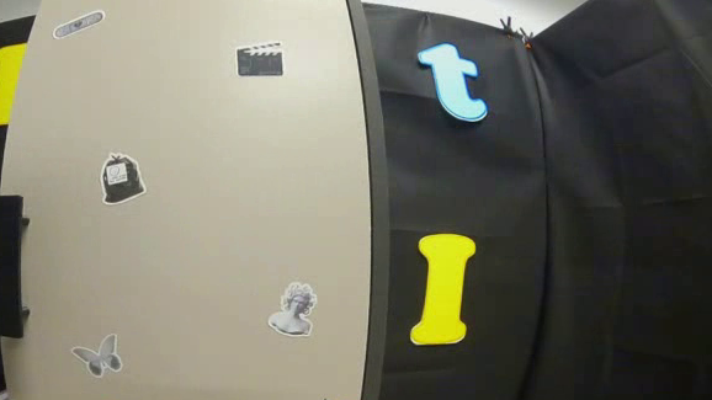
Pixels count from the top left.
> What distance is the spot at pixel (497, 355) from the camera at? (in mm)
Somewhere near 1000 mm.
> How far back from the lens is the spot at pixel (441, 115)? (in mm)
I'd say 1049 mm.
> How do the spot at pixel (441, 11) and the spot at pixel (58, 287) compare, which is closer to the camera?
The spot at pixel (58, 287) sits closer.
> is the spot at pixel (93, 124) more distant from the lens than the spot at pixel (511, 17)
no
